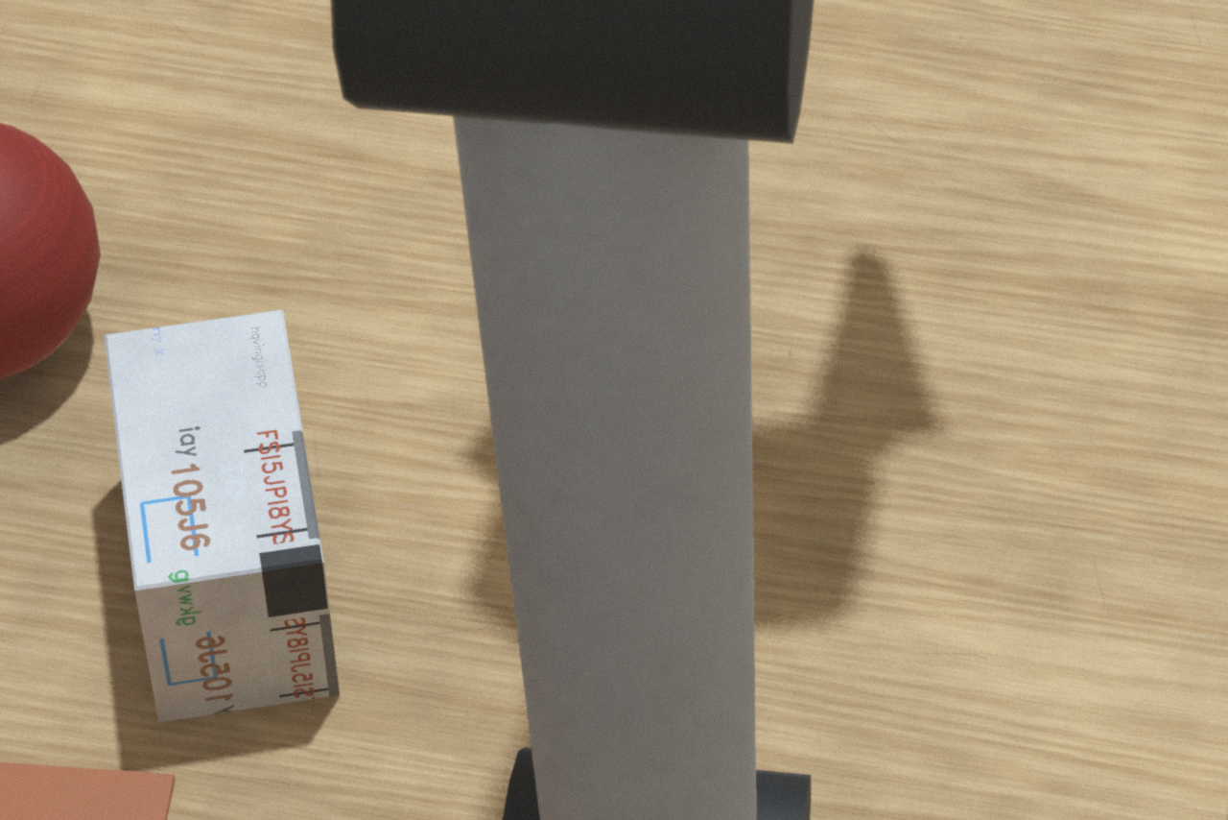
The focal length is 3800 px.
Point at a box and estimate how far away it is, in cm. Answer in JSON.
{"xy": [221, 517], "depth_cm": 101.9}
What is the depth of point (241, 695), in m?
1.047
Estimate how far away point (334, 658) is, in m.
1.041
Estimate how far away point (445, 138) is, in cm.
119.5
